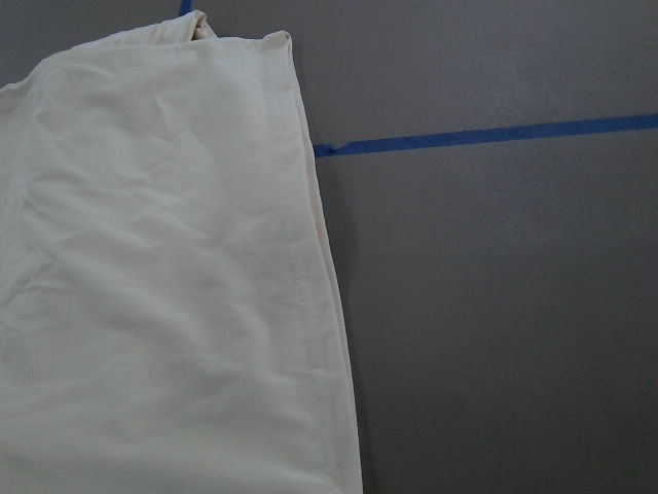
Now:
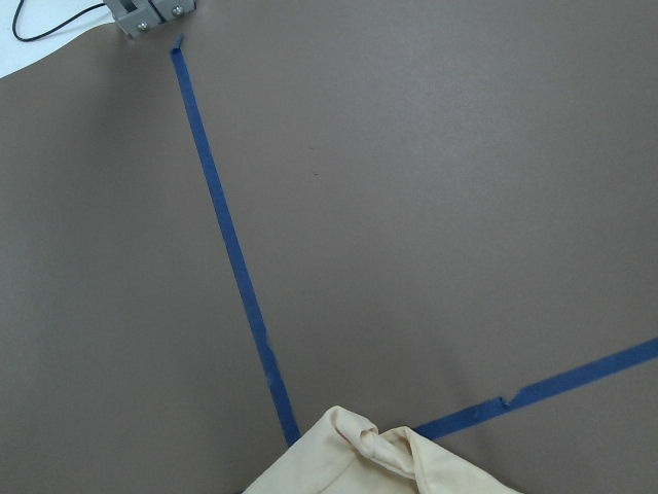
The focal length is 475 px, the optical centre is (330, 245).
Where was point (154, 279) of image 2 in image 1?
[118, 15]
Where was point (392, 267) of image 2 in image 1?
[294, 41]
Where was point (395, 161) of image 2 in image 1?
out of view
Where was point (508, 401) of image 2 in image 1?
[336, 148]
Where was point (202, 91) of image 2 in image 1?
out of view
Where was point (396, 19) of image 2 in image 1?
out of view
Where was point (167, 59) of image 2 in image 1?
out of view
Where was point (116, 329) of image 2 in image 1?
[75, 42]
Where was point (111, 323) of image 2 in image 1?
[74, 38]
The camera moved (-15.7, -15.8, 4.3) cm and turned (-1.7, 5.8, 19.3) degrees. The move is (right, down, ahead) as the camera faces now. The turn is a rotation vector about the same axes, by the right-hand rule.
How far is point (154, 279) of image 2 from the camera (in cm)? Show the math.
Same point in image 1: (118, 15)
Lens distortion: small
With the camera's turn undone = (118, 15) rotated by (1.7, -5.8, -19.3) degrees = (-18, 81)
Parallax in y = 81 - 279 = -198 px
Pixels from centre = 81 - 245 = -164 px
Depth = (focal length × move down - pixels from centre × move ahead) / parallax = (475 × (-15.8) - (-164) × 4.3) / (-198) = (-7505 - (-705.2)) / (-198) = -6799.8 / (-198) = 34.3 cm
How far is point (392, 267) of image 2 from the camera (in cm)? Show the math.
Same point in image 1: (294, 41)
Lens distortion: small
With the camera's turn undone = (294, 41) rotated by (1.7, -5.8, -19.3) degrees = (175, 52)
Parallax in x = 175 - 392 = -217 px
Pixels from centre = 175 - 330 = -155 px
Depth = (focal length × move right - pixels from centre × move ahead) / parallax = (475 × (-15.7) - (-155) × 4.3) / (-217) = (-7457.5 - (-666.5)) / (-217) = -6791 / (-217) = 31.3 cm
